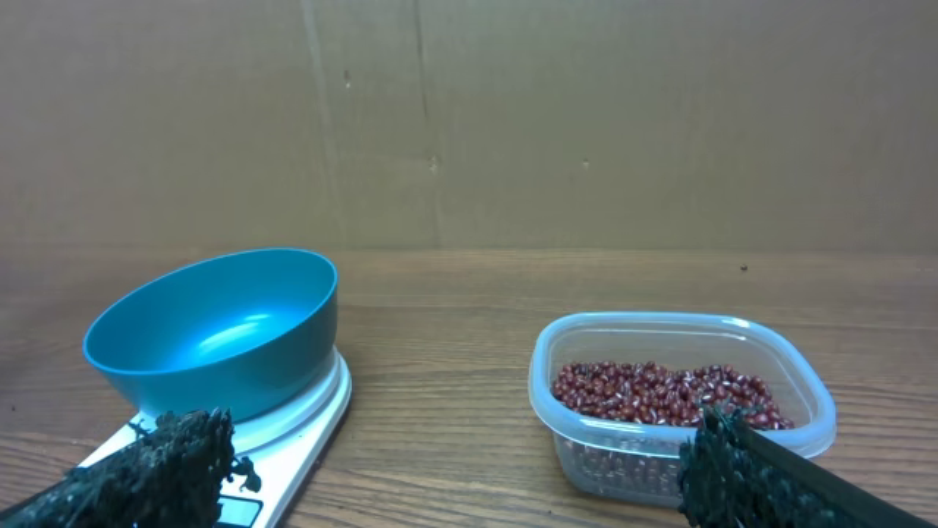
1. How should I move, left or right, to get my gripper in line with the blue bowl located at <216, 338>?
Left
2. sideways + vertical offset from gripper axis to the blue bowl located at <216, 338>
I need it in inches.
8.3 inches to the left; 6.0 inches down
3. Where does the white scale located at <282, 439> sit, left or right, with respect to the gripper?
Left
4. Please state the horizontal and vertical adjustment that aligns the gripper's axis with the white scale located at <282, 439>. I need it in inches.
4.9 inches to the left; 6.6 inches down
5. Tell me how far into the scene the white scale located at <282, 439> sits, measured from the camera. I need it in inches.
~12.4 inches
